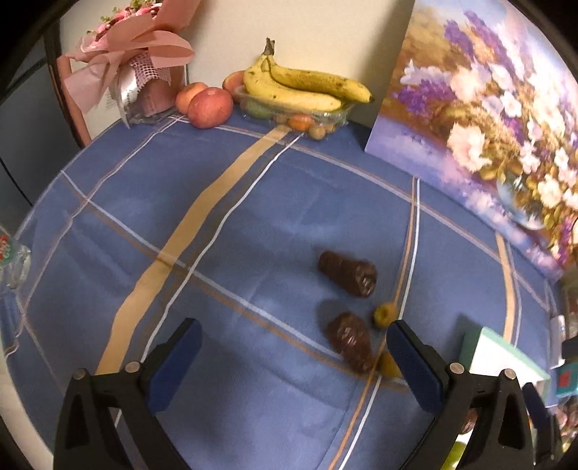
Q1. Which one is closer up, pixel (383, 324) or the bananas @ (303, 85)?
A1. That's pixel (383, 324).

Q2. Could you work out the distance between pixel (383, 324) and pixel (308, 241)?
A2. I'd say 10.8cm.

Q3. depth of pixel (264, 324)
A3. The depth is 17.9cm.

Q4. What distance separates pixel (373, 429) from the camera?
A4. The depth is 14.2cm.

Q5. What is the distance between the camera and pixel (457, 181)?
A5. Its depth is about 26.8cm.

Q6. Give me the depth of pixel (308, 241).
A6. I'd estimate 22.0cm.

